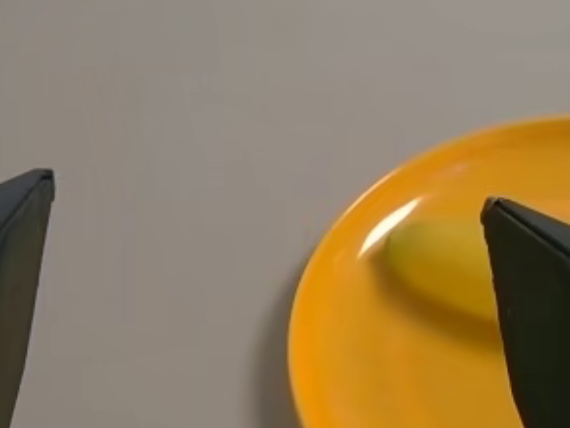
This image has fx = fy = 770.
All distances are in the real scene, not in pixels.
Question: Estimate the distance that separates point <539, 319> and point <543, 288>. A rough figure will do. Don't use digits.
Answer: Five millimetres.

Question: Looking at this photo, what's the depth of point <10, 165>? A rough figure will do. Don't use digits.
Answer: Four hundred thirty-six millimetres.

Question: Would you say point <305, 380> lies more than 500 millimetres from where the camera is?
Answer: No.

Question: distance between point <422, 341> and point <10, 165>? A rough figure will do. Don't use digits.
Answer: Two hundred sixty-nine millimetres.

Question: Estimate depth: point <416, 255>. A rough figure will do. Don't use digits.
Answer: Two hundred ninety-three millimetres.

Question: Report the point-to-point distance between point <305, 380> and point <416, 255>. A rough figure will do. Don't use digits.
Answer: Sixty-three millimetres.

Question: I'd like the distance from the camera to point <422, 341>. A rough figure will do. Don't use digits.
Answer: Two hundred eighty-one millimetres.

